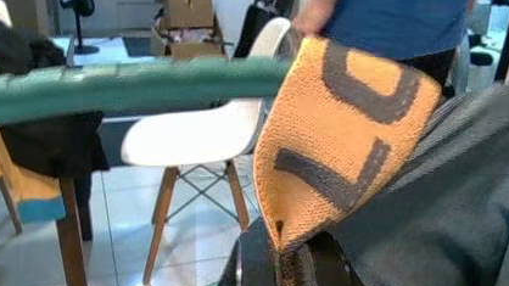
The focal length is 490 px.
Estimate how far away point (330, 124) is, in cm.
8.1
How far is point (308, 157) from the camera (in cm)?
8.2
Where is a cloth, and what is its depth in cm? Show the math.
Pixel: (351, 110)
Edge pixels: (281, 249), (377, 58)
Apparent size = √((377 - 281)² + (249 - 58)²) = 214 px
True size ≈ 3.6 cm
Depth = focal length · true size / apparent size = 490 · 3.6 / 214 = 8.2 cm
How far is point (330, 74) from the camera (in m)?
0.08
